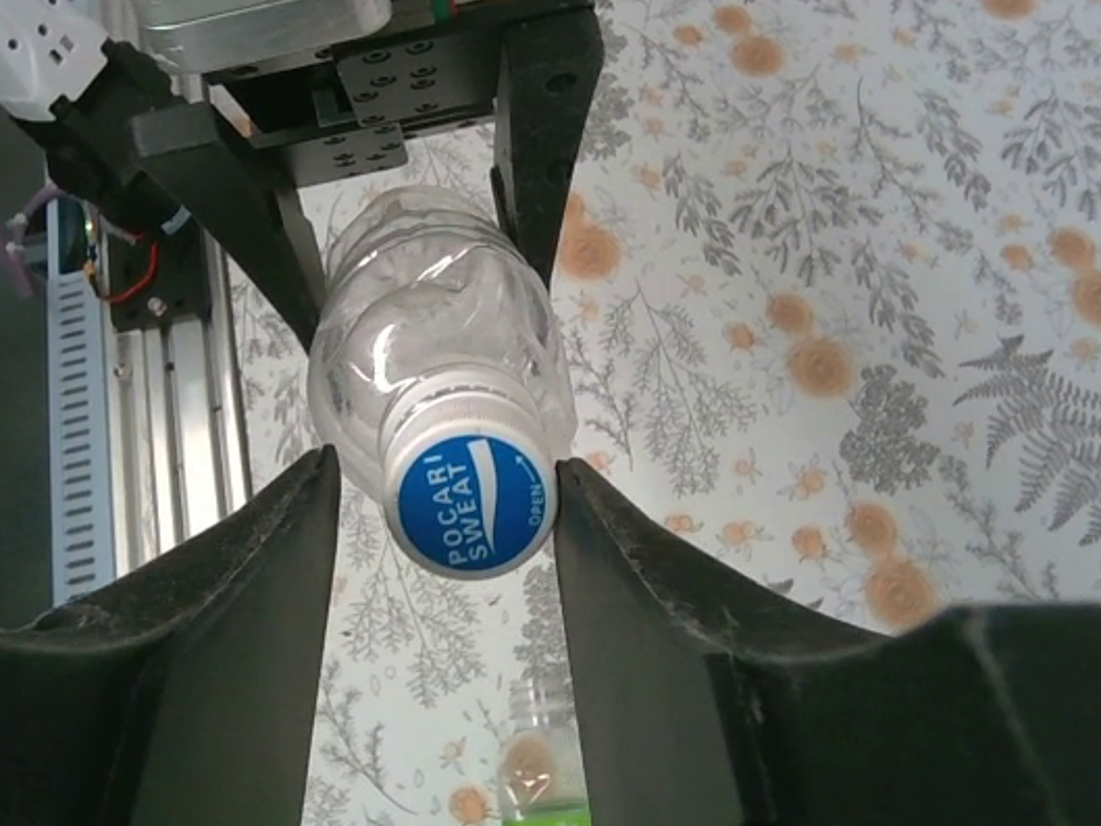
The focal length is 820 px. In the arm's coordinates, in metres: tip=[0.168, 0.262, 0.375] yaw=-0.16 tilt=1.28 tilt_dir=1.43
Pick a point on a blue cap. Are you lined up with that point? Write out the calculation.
Blue cap: at (475, 502)
Where the gripper would land, going straight down: (444, 472)
Offset right in the image ≈ 0.006 m
Offset up in the image ≈ -0.007 m
Image right, in the arm's axes = (cos(yaw), sin(yaw)) = (cos(-0.16), sin(-0.16)) = (0.987, -0.159)
Image up, in the arm's axes = (-sin(yaw), cos(yaw)) = (0.159, 0.987)
Move = offset right × image right + offset up × image up = 0.006 × (0.987, -0.159) + (-0.007) × (0.159, 0.987) = (0.005, -0.008) m
Target = tip + move = (0.168, 0.262) + (0.005, -0.008) = (0.173, 0.254) m
Distance to move = √(0.005² + (-0.008)²) = 0.009 m
Lined up (within 0.02 m)? 0.009 < 0.02, so yes
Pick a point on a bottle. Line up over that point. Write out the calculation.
Bottle: at (440, 317)
Where the gripper would land, going straight down: (444, 472)
Offset right in the image ≈ -0.003 m
Offset up in the image ≈ 0.043 m
Image right, in the arm's axes = (cos(yaw), sin(yaw)) = (cos(-0.16), sin(-0.16)) = (0.987, -0.159)
Image up, in the arm's axes = (-sin(yaw), cos(yaw)) = (0.159, 0.987)
Move = offset right × image right + offset up × image up = -0.003 × (0.987, -0.159) + 0.043 × (0.159, 0.987) = (0.004, 0.043) m
Target = tip + move = (0.168, 0.262) + (0.004, 0.043) = (0.172, 0.305) m
Distance to move = √(0.004² + 0.043²) = 0.043 m
Lined up before the move (within 0.02 m)? 0.043 ≥ 0.02, so no
